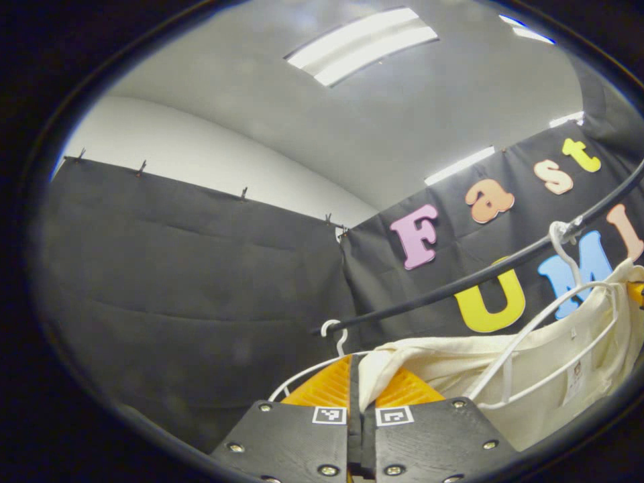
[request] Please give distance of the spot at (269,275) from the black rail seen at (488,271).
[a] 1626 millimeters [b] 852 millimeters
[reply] b
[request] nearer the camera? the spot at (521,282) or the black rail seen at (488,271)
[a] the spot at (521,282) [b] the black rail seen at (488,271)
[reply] b
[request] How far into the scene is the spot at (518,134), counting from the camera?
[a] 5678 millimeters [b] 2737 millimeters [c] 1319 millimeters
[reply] c
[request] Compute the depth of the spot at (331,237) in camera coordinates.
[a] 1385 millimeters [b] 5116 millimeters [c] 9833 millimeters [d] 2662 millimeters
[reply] a
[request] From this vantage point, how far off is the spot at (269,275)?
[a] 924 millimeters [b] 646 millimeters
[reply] a
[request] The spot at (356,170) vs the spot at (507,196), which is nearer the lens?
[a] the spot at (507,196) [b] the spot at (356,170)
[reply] a
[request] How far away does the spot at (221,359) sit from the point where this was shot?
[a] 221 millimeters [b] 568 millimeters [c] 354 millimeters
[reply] b
